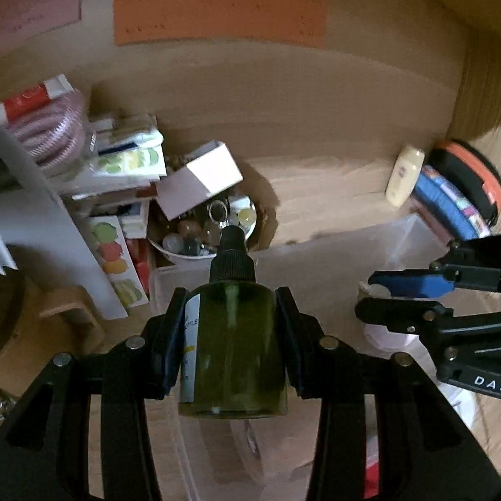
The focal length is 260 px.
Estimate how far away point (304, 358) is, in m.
0.07
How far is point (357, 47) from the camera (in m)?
0.21
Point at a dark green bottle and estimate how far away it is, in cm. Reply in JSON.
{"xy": [232, 369], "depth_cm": 7.2}
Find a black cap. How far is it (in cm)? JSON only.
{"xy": [232, 264], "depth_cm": 11.2}
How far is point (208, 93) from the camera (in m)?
0.22
